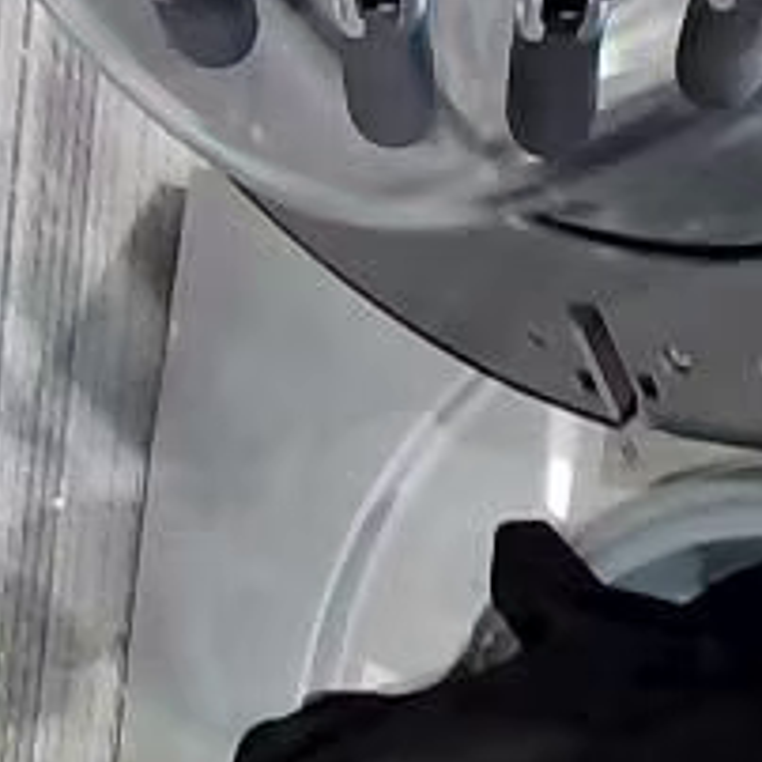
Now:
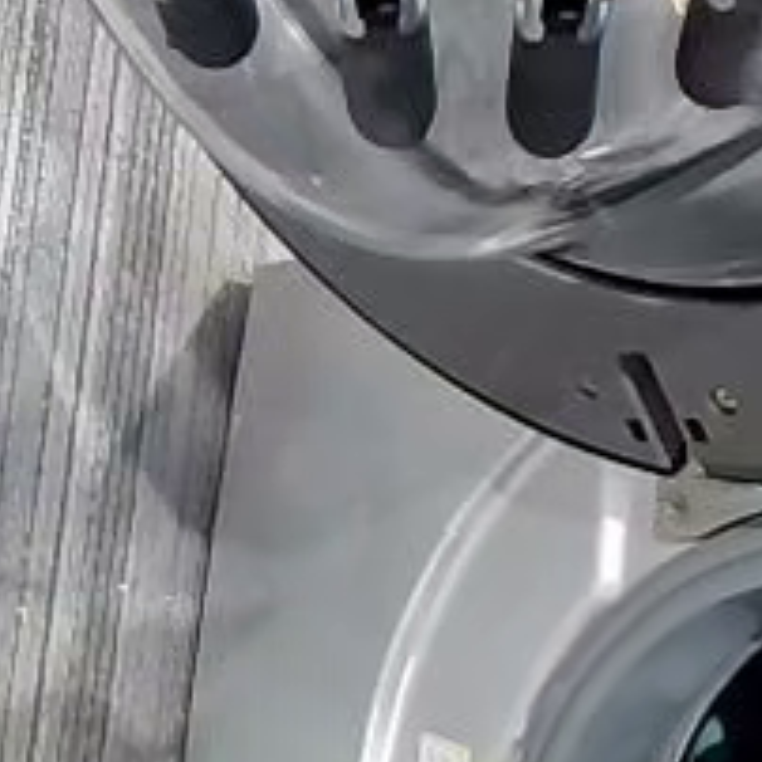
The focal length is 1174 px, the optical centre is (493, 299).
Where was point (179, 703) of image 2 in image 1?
[120, 619]
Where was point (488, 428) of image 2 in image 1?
[432, 362]
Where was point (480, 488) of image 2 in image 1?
[424, 420]
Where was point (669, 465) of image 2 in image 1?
[618, 417]
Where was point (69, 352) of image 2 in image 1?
out of view
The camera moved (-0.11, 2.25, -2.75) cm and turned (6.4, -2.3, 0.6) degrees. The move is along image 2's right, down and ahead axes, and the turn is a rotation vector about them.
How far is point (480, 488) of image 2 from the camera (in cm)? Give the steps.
In image 1: (424, 420)
Lens distortion: small
Without the rotation = (424, 420) rotated by (-6.4, 2.3, -0.6) degrees = (472, 555)
Disparity in y = 555 − 488 = 67 px
Pixels from centre = 555 − 299 = 256 px
Depth = (focal length × move down − pixels from centre × move ahead) ÷ disparity = (1174 × 2.25 − 256 × (-2.75)) ÷ 67 = (2641.5 − (-704)) ÷ 67 = 3345.5 ÷ 67 = 49.9 cm
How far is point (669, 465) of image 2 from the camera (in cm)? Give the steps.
In image 1: (618, 417)
Lens distortion: small
Without the rotation = (618, 417) rotated by (-6.4, 2.3, -0.6) degrees = (671, 551)
Disparity in y = 551 − 465 = 86 px
Pixels from centre = 551 − 299 = 252 px
Depth = (focal length × move down − pixels from centre × move ahead) ÷ disparity = (1174 × 2.25 − 252 × (-2.75)) ÷ 86 = (2641.5 − (-693)) ÷ 86 = 3334.5 ÷ 86 = 38.8 cm
